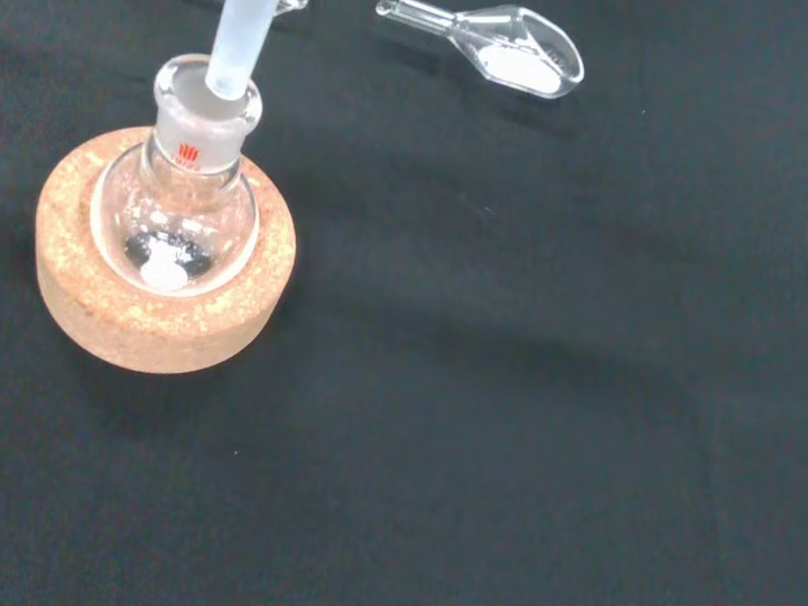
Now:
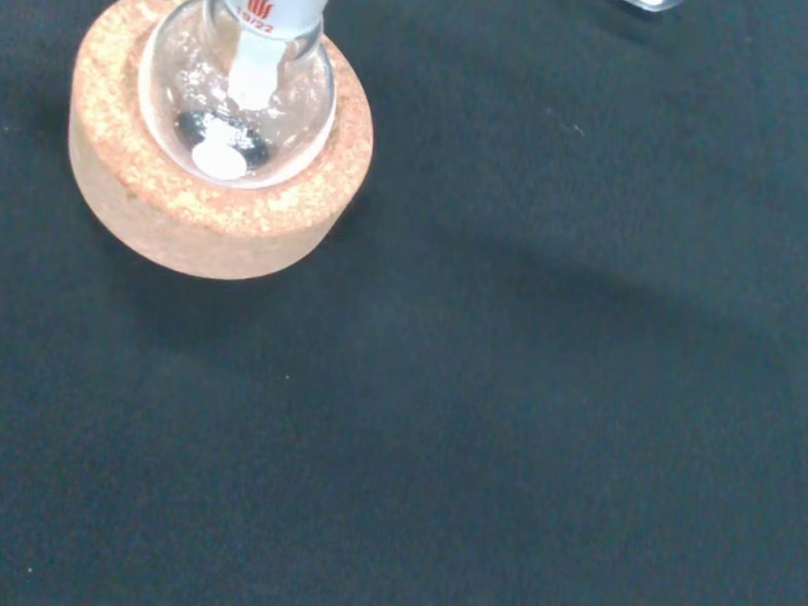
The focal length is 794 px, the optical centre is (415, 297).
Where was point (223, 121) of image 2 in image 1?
[165, 243]
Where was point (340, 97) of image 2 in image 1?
[264, 211]
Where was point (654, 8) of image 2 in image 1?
[550, 96]
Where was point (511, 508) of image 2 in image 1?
[443, 550]
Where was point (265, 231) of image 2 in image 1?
[203, 331]
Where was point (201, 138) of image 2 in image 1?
[147, 258]
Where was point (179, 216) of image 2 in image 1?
[129, 327]
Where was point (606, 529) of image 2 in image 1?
[531, 562]
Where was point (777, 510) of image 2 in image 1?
[690, 532]
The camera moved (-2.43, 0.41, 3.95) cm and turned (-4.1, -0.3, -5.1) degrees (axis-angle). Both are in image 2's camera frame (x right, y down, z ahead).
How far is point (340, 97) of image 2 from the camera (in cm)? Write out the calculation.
Same point in image 1: (264, 211)
Lens distortion: small
Without the rotation = (264, 211) rotated by (4.1, 0.3, 5.1) degrees = (278, 140)
Parallax in x = 278 − 340 = -62 px
Pixels from centre = 278 − 415 = -137 px
Depth = (focal length × move right − pixels from centre × move ahead) ÷ parallax = (794 × (-2.43) − (-137) × 3.95) ÷ (-62) = (-1929.42 − (-541.15)) ÷ (-62) = -1388.27 ÷ (-62) = 22.4 cm
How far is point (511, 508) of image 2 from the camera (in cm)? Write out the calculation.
Same point in image 1: (443, 550)
Lens distortion: small
Without the rotation = (443, 550) rotated by (4.1, 0.3, 5.1) degrees = (427, 490)
Parallax in x = 427 − 511 = -84 px
Pixels from centre = 427 − 415 = 12 px
Depth = (focal length × move right − pixels from centre × move ahead) ÷ parallax = (794 × (-2.43) − 12 × 3.95) ÷ (-84) = (-1929.42 − 47.4) ÷ (-84) = -1976.82 ÷ (-84) = 23.5 cm
